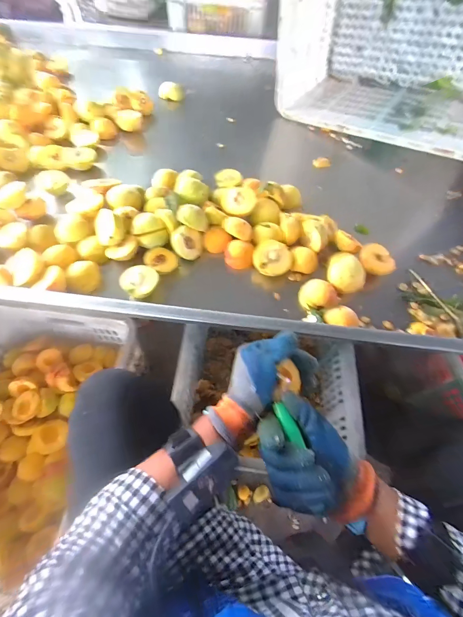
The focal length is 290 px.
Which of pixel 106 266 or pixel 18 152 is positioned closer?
pixel 106 266

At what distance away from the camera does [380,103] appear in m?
0.760

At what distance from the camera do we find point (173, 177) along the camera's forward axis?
24.56 inches

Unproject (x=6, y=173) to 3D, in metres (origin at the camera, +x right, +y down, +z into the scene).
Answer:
(-0.460, -0.276, 0.601)

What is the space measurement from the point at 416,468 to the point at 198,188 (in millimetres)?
665

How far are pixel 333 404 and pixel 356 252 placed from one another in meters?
0.334

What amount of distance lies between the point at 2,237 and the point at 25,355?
0.302 meters

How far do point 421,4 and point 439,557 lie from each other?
1009 mm

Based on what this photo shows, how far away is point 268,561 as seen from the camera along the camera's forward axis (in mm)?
348

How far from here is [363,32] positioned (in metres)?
0.764

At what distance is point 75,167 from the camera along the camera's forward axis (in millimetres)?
651

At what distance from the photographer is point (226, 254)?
0.546m

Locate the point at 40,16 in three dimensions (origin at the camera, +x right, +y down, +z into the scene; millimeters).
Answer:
(-736, -1127, 1133)

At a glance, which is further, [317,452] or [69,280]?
[69,280]

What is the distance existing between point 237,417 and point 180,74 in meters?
1.241

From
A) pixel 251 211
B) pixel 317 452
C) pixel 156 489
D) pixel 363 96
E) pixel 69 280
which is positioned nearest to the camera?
pixel 156 489

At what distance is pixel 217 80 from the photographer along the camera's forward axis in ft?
3.446

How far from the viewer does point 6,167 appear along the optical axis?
632 mm

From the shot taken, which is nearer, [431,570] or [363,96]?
[431,570]

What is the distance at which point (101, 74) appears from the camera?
1084 millimetres

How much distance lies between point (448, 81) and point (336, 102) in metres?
0.262

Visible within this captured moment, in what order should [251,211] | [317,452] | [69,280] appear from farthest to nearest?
[251,211] > [69,280] > [317,452]

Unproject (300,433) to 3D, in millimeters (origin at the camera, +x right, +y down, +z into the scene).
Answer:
(75, 137, 321)
